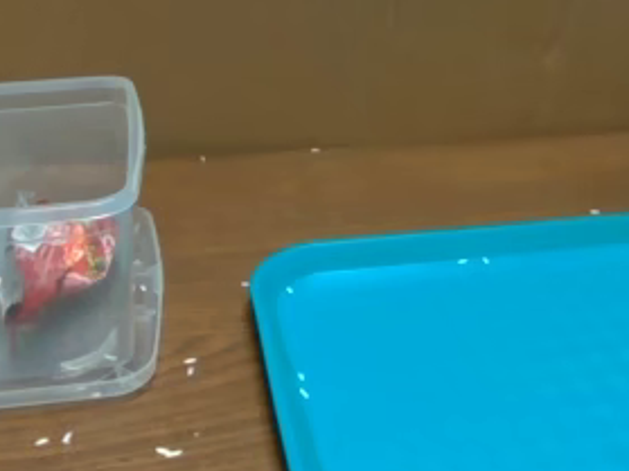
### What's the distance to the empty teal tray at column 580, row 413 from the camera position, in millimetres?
It's 351mm away.

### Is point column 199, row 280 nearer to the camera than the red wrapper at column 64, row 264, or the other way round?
Pretty sure it's the red wrapper at column 64, row 264.

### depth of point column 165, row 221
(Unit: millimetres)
509mm.

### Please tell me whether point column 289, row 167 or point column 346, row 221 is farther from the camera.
Point column 289, row 167 sits farther back.

